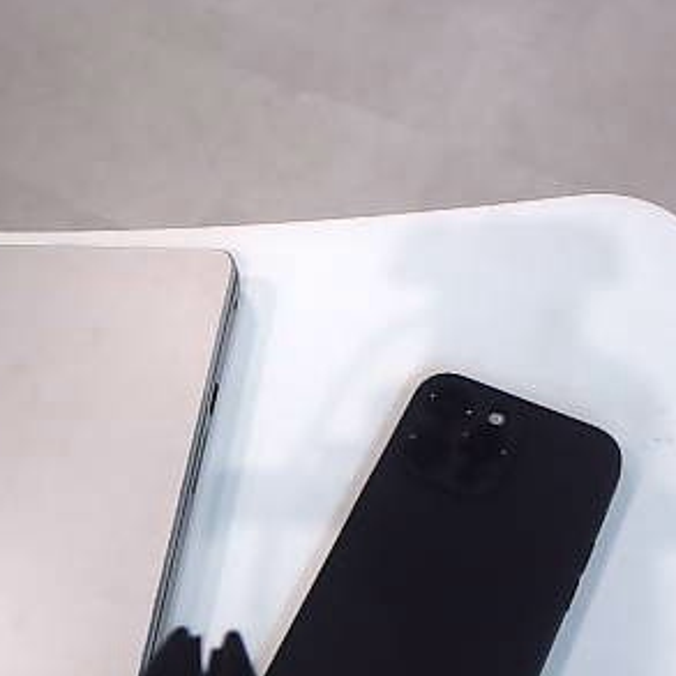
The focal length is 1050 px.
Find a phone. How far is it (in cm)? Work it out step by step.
Position in the image: (411, 658)
Edges: (320, 569), (543, 663)
Size in the image = √((543 − 320)² + (663 − 569)²) = 242 px
Actual size ≈ 7.9 cm
Depth = focal length × actual size ÷ size in the image = 1050 × 7.9 ÷ 242 = 34.3 cm
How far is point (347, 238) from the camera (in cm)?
46.1
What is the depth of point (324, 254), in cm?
45.9
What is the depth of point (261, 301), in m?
0.452
